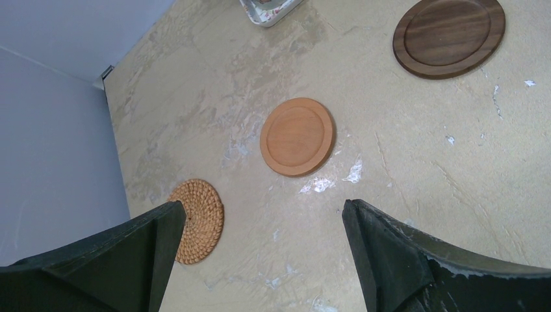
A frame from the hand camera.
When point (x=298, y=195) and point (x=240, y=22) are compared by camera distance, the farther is point (x=240, y=22).
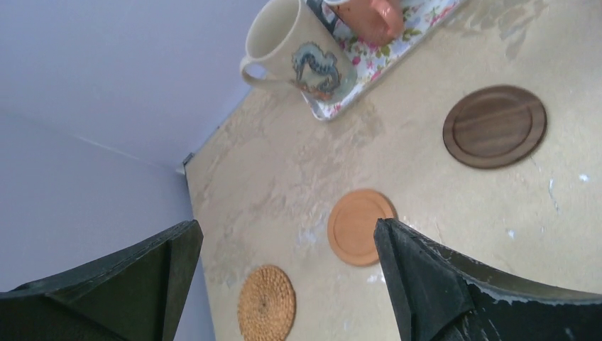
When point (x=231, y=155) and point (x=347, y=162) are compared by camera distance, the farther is point (x=231, y=155).
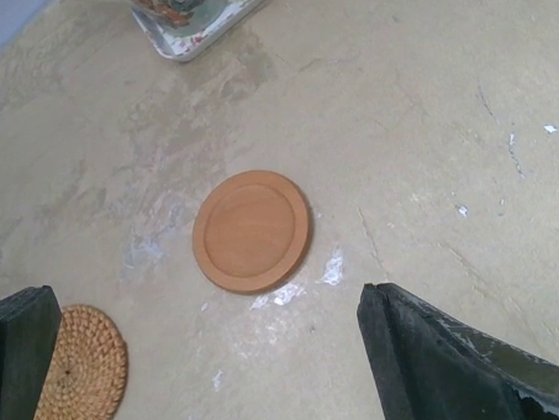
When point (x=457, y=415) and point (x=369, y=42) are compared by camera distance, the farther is point (x=369, y=42).
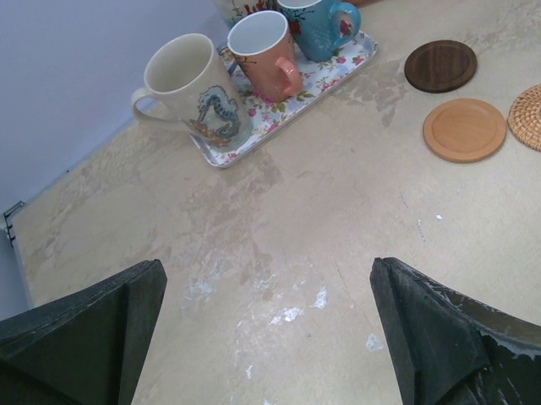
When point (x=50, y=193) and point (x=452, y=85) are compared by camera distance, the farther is point (x=50, y=193).
